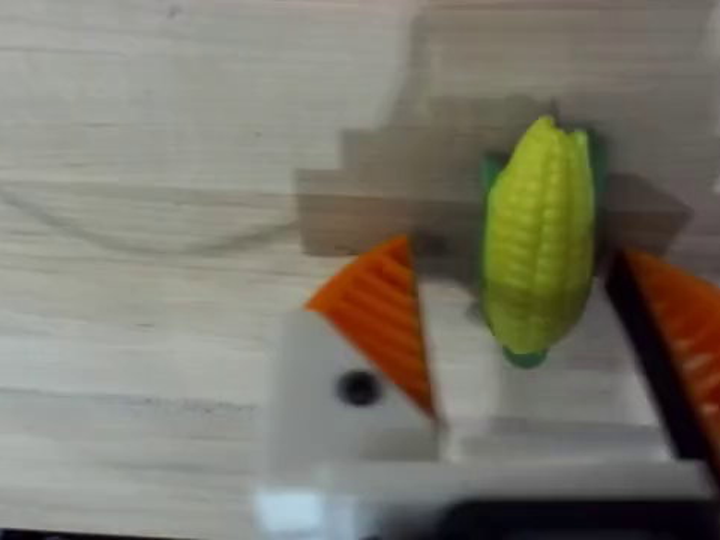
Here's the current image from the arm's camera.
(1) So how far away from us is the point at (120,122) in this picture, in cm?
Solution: 16.0
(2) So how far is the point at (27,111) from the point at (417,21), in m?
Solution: 0.114
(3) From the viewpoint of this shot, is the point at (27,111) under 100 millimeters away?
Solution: No
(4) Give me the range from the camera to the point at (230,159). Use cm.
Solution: 16.4
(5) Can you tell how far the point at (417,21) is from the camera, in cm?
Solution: 13.4
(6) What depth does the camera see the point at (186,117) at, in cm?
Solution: 15.7
